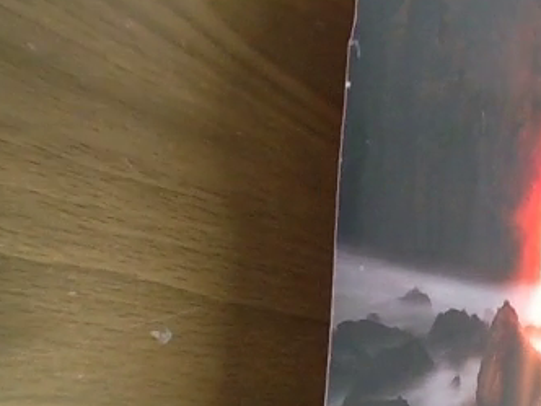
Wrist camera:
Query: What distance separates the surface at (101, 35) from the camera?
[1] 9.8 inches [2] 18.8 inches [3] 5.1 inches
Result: 3
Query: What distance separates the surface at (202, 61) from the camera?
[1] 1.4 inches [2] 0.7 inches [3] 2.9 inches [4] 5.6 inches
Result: 4
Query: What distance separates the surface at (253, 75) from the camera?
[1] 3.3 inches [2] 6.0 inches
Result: 2
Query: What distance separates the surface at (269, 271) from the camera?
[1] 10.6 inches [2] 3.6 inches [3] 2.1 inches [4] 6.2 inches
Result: 4
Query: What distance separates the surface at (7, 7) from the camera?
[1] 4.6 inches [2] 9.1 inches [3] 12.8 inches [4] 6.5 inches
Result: 1
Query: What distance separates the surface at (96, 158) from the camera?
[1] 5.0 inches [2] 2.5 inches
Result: 1
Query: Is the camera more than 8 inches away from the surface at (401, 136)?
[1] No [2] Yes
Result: 1
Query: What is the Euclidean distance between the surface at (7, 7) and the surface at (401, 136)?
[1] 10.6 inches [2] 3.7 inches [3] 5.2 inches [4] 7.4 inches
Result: 2
